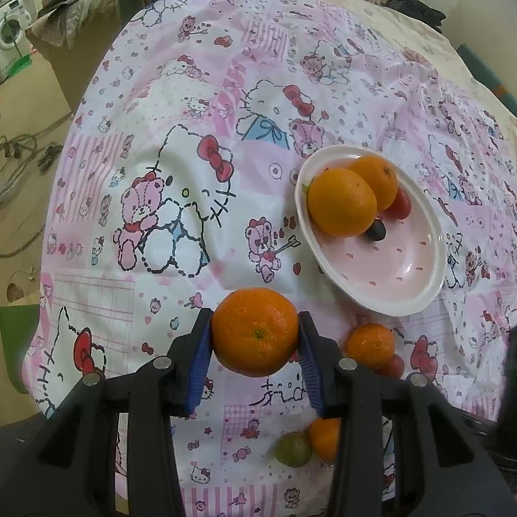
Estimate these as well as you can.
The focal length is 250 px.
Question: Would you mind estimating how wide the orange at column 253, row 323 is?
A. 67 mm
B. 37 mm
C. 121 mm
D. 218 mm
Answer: B

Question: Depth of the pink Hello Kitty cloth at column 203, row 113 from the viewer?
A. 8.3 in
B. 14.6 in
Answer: A

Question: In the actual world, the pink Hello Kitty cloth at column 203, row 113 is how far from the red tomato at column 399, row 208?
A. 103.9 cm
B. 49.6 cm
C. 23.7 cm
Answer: C

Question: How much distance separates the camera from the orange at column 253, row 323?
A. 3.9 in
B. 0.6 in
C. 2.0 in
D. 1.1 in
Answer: A

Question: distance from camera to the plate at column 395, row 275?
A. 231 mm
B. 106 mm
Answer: A

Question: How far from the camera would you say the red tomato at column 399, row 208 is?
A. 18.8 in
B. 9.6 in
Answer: B

